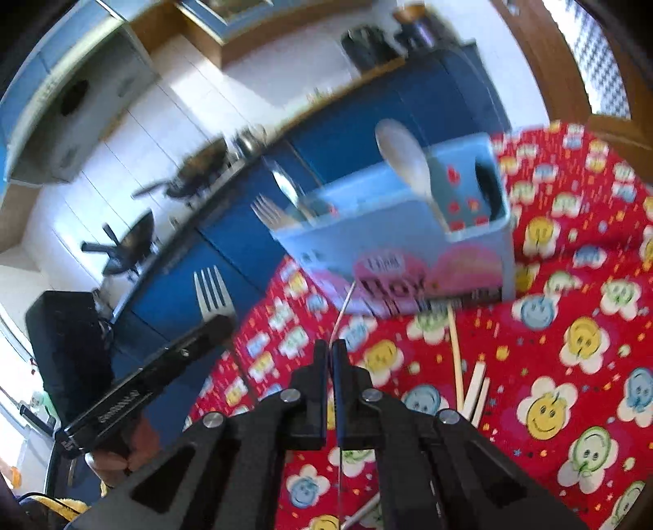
Question: Which is closer to where the photo was taken from, the surface at (163, 273) or the surface at (270, 289)?
Answer: the surface at (270, 289)

Question: Order the surface at (118, 295) and the surface at (529, 284) by distance to the camera: which is closest?
Answer: the surface at (529, 284)

Question: What's the camera depth reading for the surface at (368, 351), in cm?
Answer: approximately 20.8 cm

Question: How far does the camera sit from the surface at (286, 146), in cm?
Answer: approximately 67.0 cm

Question: Estimate the camera's range to the surface at (305, 81). Use cm.
Answer: approximately 99.0 cm

